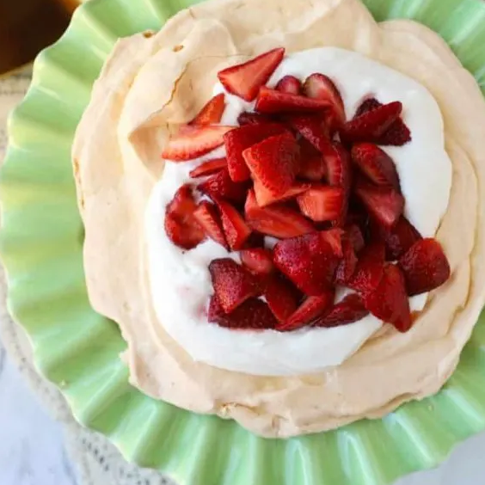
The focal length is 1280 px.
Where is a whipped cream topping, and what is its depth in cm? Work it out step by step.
Pixel: (193, 272)
Opposite edges: (188, 352), (418, 83)
Span in pixels = √((418 − 188)² + (352 − 83)²) = 354 px
True span ≈ 16.9 cm
Distance from the camera = focal length × true span / span in pixels = 1280 × 16.9 / 354 = 61.1 cm
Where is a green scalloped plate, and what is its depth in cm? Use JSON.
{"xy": [99, 337], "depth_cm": 64.2}
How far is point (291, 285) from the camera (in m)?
0.609
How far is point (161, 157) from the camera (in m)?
0.627
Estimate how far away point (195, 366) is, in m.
0.620
